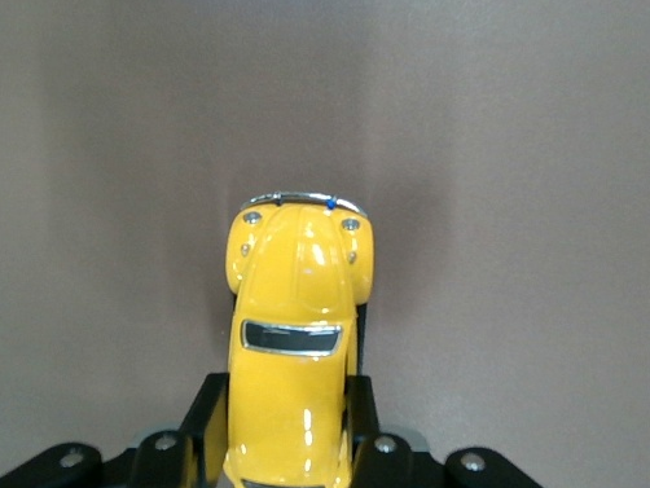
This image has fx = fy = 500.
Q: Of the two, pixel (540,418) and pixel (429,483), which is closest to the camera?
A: pixel (429,483)
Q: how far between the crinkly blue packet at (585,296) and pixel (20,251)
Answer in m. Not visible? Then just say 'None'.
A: None
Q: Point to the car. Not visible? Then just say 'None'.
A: (294,348)
